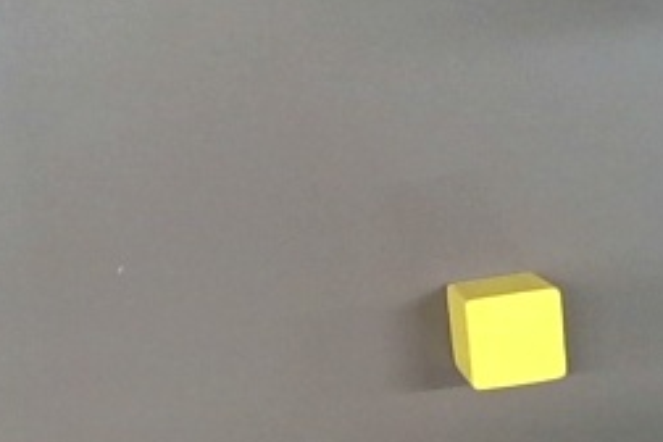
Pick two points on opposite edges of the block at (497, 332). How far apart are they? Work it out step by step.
Real size ≈ 6.0 cm
Edges: (448, 338), (563, 325)
Size in pixels = √((563 − 448)² + (338 − 325)²) = 116 px
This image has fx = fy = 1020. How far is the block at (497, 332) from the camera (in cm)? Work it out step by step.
Depth = focal length × real size / size in pixels = 1020 × 6.0 / 116 = 52.8 cm
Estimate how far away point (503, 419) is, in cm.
58.8
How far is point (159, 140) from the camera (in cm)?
55.4
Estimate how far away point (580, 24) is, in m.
0.537
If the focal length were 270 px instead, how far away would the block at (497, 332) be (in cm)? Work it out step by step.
Depth = focal length × real size / size in pixels = 270 × 6.0 / 116 = 14.0 cm
